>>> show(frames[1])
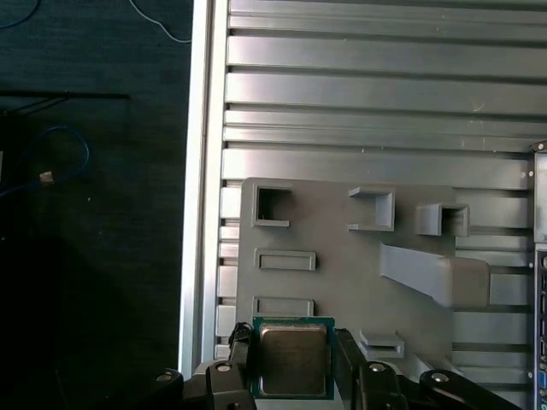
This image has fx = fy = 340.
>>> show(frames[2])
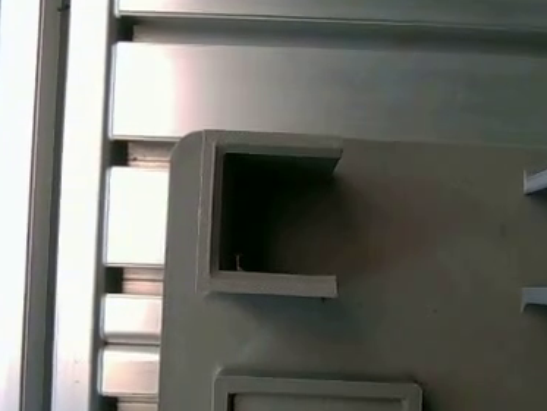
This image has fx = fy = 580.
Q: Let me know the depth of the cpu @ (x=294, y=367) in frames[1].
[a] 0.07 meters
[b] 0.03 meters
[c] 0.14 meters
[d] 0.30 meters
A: [c] 0.14 meters
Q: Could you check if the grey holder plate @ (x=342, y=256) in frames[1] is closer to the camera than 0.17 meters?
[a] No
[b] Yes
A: [a] No
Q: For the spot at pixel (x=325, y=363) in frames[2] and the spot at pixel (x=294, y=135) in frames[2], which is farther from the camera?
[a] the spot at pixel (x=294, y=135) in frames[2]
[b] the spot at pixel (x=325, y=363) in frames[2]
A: [b] the spot at pixel (x=325, y=363) in frames[2]
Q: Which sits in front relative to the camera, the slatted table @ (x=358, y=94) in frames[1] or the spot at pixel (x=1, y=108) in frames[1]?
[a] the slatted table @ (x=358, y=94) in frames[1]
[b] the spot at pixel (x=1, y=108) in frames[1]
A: [a] the slatted table @ (x=358, y=94) in frames[1]
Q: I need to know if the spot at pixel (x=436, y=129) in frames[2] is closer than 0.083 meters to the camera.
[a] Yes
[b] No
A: [b] No
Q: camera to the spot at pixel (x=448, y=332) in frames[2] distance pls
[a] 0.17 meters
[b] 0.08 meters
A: [a] 0.17 meters
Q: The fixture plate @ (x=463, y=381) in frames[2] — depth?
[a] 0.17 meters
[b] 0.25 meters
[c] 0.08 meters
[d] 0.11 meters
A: [a] 0.17 meters
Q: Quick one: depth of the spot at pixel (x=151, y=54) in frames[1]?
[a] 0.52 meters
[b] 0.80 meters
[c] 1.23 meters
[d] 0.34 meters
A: [c] 1.23 meters
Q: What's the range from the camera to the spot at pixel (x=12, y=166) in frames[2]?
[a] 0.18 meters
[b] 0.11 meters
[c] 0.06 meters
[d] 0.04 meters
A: [a] 0.18 meters
